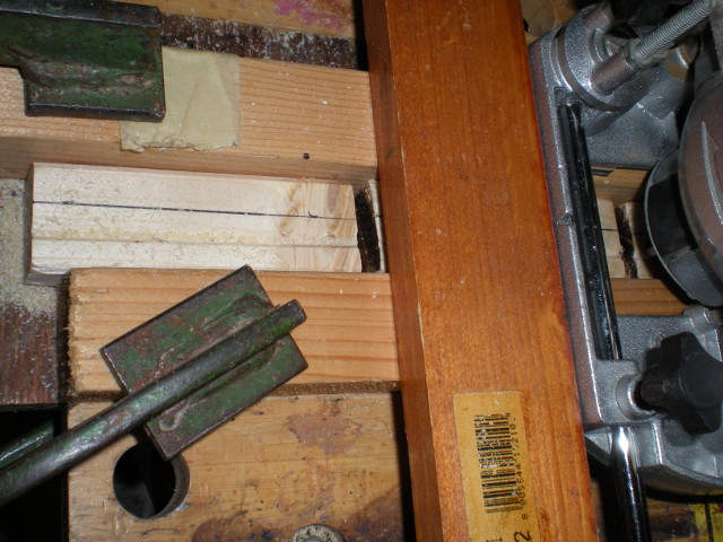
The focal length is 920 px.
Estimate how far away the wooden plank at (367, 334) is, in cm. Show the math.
Edge pixels: (68, 308), (678, 308)
Physical span ≈ 22.6 cm
Span in the image = 678 - 68 = 610 px
Depth = focal length · physical span / span in the image = 920 · 22.6 / 610 = 34.1 cm
